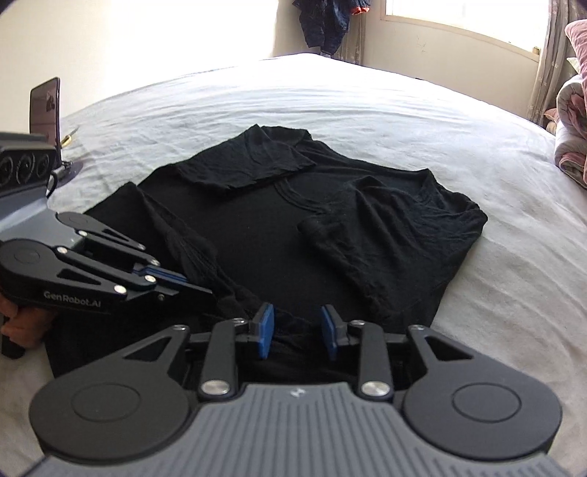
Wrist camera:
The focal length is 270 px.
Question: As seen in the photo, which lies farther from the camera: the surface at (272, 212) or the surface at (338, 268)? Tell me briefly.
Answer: Looks like the surface at (272, 212).

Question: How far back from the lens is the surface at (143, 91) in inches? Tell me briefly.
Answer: About 33.5 in from the camera.

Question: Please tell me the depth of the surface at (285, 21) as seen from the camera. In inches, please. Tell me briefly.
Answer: Roughly 71.1 in from the viewpoint.

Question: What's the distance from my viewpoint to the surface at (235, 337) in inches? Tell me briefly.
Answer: Roughly 3.8 in.

